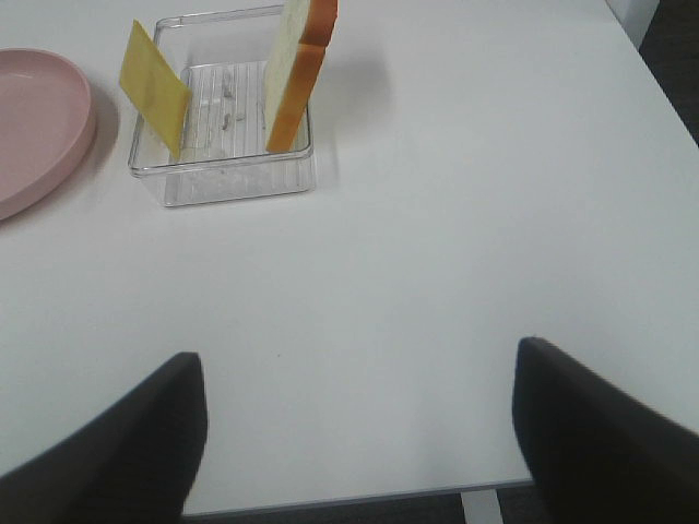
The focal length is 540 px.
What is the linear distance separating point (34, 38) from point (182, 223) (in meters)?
0.315

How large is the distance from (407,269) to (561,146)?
16.9 cm

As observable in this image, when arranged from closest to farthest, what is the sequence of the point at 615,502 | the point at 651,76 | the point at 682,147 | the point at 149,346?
1. the point at 615,502
2. the point at 149,346
3. the point at 682,147
4. the point at 651,76

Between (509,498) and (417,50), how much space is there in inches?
15.31

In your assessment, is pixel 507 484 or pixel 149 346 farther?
pixel 149 346

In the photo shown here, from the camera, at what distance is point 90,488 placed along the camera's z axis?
0.071 meters

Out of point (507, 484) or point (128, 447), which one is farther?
point (507, 484)

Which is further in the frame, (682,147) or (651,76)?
(651,76)

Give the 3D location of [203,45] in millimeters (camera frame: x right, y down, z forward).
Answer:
(-137, -185, 515)

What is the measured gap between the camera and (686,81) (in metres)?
1.503

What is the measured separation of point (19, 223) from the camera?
43.3cm

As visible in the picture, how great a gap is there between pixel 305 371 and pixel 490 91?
0.970ft

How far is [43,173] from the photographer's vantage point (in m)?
0.423

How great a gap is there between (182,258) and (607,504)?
360 mm

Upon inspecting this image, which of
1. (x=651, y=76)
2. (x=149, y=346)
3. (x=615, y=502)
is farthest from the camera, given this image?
(x=651, y=76)

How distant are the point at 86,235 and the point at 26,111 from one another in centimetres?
16.1

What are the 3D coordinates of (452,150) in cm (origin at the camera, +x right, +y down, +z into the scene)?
(8.4, -7.5, 44.6)

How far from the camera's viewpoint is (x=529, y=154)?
0.437 metres

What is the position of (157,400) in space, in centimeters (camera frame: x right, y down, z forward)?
(-3.3, 2.7, 9.5)

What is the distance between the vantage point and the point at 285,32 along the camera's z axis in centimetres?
43.2

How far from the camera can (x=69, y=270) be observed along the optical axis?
404 mm

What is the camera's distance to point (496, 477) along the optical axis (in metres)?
0.305

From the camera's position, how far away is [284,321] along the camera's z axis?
0.368 m
